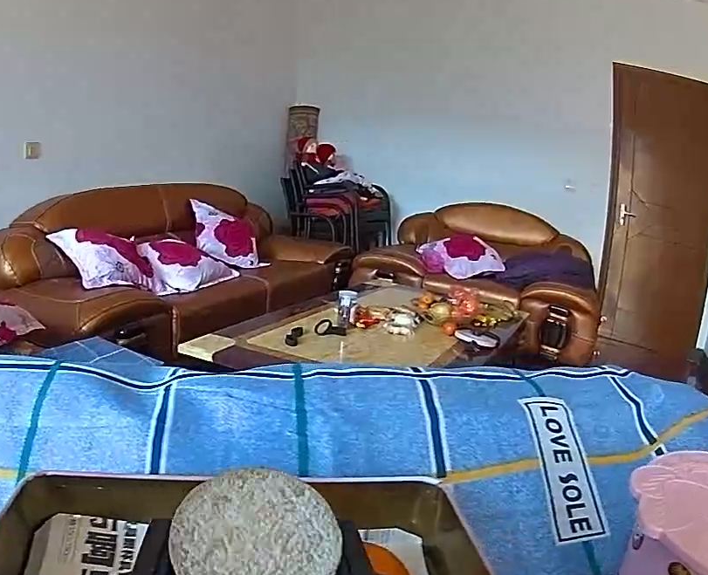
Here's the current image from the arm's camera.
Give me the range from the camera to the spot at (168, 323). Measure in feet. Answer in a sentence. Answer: The depth is 6.7 feet.
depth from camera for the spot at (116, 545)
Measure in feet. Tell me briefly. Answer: 0.7 feet, roughly.
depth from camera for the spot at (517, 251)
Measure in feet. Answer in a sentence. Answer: I'd say 11.4 feet.
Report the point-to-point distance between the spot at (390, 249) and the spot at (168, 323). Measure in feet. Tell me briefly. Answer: 6.0 feet
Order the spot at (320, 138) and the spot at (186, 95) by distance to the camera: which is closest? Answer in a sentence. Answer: It looks like the spot at (186, 95) is nearer.
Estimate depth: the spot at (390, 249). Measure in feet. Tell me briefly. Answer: Somewhere near 11.7 feet.
